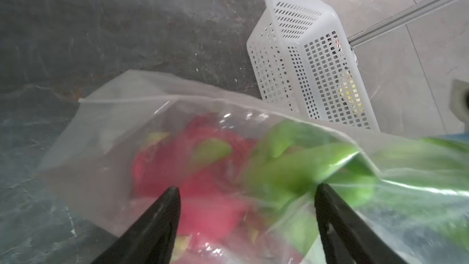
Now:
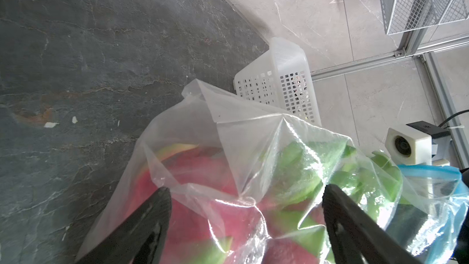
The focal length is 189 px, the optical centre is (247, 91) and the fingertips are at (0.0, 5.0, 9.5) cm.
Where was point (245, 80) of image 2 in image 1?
[258, 52]
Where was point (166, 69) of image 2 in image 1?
[174, 50]
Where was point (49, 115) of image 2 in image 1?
[80, 92]
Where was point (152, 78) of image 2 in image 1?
[160, 59]
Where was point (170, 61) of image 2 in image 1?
[178, 42]
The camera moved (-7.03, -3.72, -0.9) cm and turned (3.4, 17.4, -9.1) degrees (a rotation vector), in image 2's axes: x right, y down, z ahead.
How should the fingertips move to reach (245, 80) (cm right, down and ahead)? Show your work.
Same point in image 1: (258, 52)
Lens distortion: small
Corrected for the turn = (258, 52) rotated by (-3.4, -17.4, 9.1) degrees = (205, 60)
Parallax in x = 205 - 245 = -40 px
Pixels from centre = 205 - 247 = -42 px
Depth = (focal length · move right - pixels from centre · move ahead) / parallax = (189 · (-7.03) - (-42) · (-0.9)) / (-40) = (-1328.67 - 37.8) / (-40) = -1366.47 / (-40) = 34.2 cm
Right of the camera = (x - centre x) · depth / focal length = (245 - 247) · 34.2 / 189 = -0.4 cm
Down from the camera = (y - centre y) · depth / focal length = (80 - 91) · 34.2 / 189 = -2.0 cm
From the fingertips = (right, down, depth) - fingertips = (-0.4, -2.0, 34.2) - (0.0, 5.0, 9.5) = (-0.4, -7.0, 24.7) cm
Between the fingers? no
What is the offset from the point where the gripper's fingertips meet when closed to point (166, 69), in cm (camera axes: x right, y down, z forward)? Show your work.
Same point in image 1: (174, 50)
Lens distortion: small
Corrected for the turn = (174, 50) rotated by (-3.4, -17.4, 9.1) degrees = (107, 37)
Parallax in x = 107 - 166 = -59 px
Pixels from centre = 107 - 247 = -140 px
Depth = (focal length · move right - pixels from centre · move ahead) / parallax = (189 · (-7.03) - (-140) · (-0.9)) / (-59) = (-1328.67 - 126) / (-59) = -1454.67 / (-59) = 24.7 cm
Right of the camera ≈ -10.6 cm
Down from the camera ≈ -2.7 cm
From the fingertips = (right, down, depth) - fingertips = (-10.6, -2.7, 24.7) - (0.0, 5.0, 9.5) = (-10.6, -7.7, 15.2) cm
Between the fingers? no
